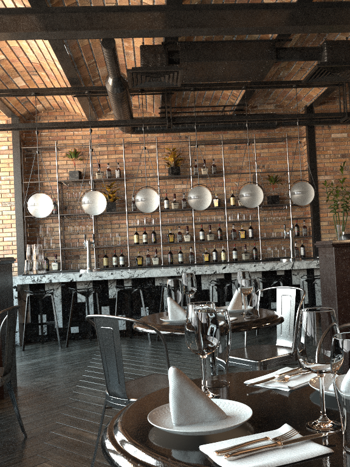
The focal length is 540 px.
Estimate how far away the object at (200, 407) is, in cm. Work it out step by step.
Endpoints: (167, 372), (251, 417)
Actual size ≈ 21.0 cm
Apparent size = √((251 − 167)² + (417 − 372)²) = 95 px
Distance from the camera = focal length × actual size / apparent size = 540 × 21.0 / 95 = 119.4 cm
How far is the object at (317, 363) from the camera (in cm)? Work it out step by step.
Endpoints: (317, 306), (320, 431)
Actual size ≈ 26.3 cm
Apparent size = √((320 − 317)² + (431 − 306)²) = 125 px
Distance from the camera = focal length × actual size / apparent size = 540 × 26.3 / 125 = 113.6 cm
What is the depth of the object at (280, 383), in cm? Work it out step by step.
Endpoints: (244, 383), (316, 374)
Actual size ≈ 20.3 cm
Apparent size = √((316 − 244)² + (383 − 374)²) = 73 px
Distance from the camera = focal length × actual size / apparent size = 540 × 20.3 / 73 = 150.2 cm
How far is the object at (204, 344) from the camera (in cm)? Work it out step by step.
Endpoints: (209, 302), (209, 397)
Actual size ≈ 24.5 cm
Apparent size = 397 − 302 = 95 px
Distance from the camera = focal length × actual size / apparent size = 540 × 24.5 / 95 = 139.3 cm
